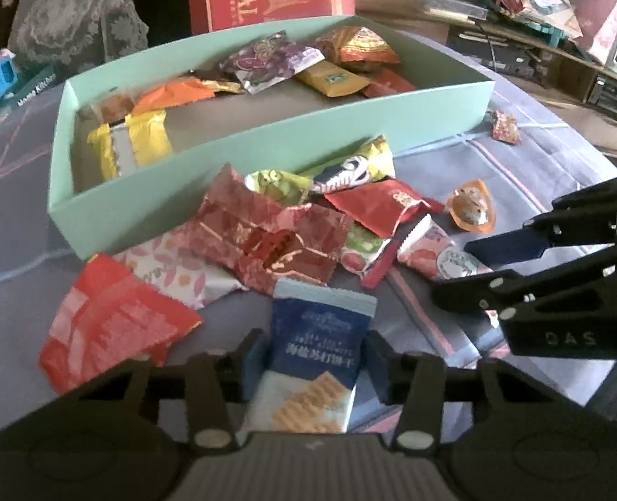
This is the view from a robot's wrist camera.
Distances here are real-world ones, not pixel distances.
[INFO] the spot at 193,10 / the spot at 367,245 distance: 25.7 in.
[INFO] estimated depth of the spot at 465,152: 11.2 in.
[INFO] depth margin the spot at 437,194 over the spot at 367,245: 2.0 in.
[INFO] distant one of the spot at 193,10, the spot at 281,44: The spot at 193,10.
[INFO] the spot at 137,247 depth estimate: 7.5 in.
